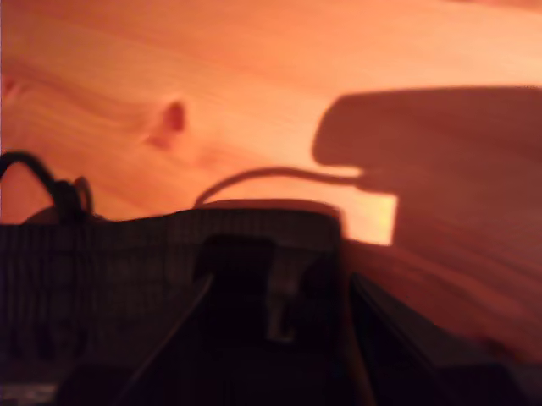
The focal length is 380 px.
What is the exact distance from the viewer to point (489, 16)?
0.13 metres

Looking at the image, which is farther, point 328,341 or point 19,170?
point 19,170

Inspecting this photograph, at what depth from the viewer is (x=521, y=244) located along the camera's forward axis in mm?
121

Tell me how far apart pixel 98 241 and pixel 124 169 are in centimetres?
3.9

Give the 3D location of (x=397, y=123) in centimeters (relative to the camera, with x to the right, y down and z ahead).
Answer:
(4.4, -2.9, 14.0)

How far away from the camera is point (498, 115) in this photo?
0.13 meters

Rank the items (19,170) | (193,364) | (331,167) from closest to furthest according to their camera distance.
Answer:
(193,364)
(331,167)
(19,170)

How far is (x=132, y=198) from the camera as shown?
0.20 m

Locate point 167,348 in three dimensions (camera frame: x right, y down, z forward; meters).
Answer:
(-0.025, 0.033, 0.089)

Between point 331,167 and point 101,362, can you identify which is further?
point 331,167

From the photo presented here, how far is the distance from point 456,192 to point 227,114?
10.0 centimetres

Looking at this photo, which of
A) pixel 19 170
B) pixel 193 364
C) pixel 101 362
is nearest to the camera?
pixel 101 362

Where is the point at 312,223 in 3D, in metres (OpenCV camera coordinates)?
(0.014, 0.008, 0.143)

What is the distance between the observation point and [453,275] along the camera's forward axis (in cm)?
12.8

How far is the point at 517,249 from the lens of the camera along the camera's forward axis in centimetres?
12.1

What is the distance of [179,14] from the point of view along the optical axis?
0.630ft

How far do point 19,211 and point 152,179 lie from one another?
0.11 m

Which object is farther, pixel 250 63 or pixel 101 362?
pixel 250 63

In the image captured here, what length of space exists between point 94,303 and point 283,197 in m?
0.10

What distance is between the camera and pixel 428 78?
0.14 meters

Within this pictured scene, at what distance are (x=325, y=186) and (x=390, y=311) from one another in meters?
0.06

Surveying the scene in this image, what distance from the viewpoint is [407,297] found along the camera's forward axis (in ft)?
0.44

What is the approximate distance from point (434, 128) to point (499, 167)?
2.4 centimetres
